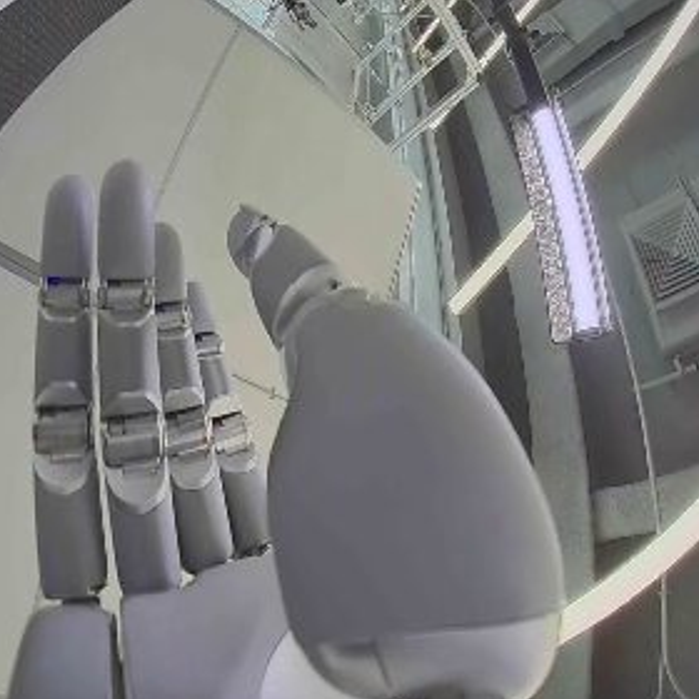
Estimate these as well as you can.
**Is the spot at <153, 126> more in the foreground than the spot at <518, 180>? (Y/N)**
Y

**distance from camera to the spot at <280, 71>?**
The camera is 50.1 inches from the spot at <280, 71>.

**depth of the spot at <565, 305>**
Roughly 21.2 inches.

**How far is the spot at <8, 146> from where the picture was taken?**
Maybe 30.0 inches.

